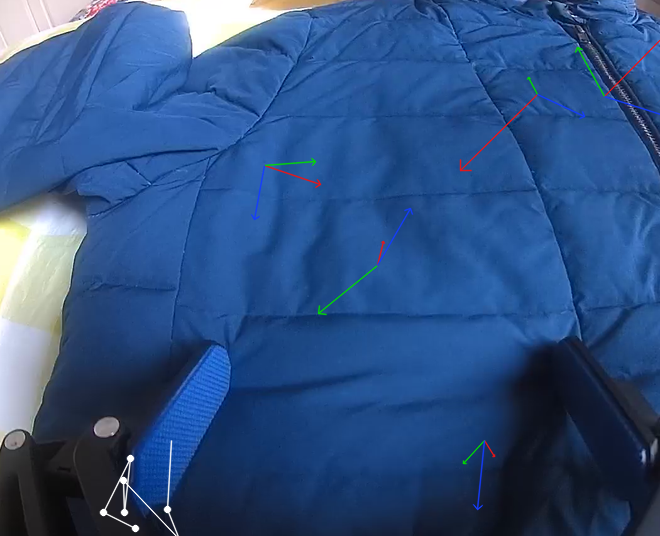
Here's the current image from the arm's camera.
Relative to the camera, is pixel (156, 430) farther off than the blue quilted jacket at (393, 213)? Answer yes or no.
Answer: no
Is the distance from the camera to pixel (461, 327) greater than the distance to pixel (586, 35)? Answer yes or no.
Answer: no
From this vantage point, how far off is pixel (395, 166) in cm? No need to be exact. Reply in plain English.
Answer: The camera is 15 cm from pixel (395, 166).
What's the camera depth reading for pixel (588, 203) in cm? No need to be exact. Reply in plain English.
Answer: Depth: 12 cm.
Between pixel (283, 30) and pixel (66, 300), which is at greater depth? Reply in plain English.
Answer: Looks like pixel (283, 30).
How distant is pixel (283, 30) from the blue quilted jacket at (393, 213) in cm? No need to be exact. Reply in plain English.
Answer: Around 17 cm.
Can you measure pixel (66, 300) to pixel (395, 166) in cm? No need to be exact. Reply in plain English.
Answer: I get 15 cm.
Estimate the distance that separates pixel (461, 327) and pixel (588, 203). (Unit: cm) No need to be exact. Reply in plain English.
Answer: approx 7 cm
